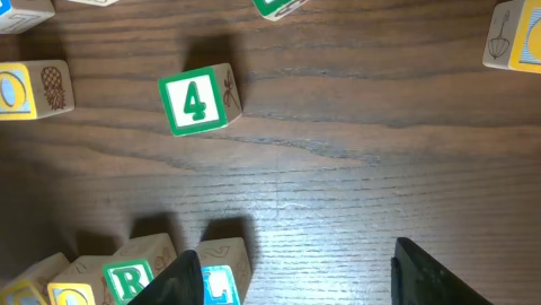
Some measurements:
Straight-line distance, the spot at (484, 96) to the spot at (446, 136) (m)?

About 0.027m.

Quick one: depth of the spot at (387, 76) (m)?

The camera is 0.189m from the spot at (387, 76).

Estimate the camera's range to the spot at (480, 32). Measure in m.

It's roughly 0.175m from the lens.

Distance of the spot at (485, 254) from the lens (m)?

That's 0.207m.

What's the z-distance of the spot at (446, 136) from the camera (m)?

0.192m, roughly.

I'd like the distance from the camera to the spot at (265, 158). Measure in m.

0.213m.

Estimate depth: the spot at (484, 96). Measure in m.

Depth: 0.184m.

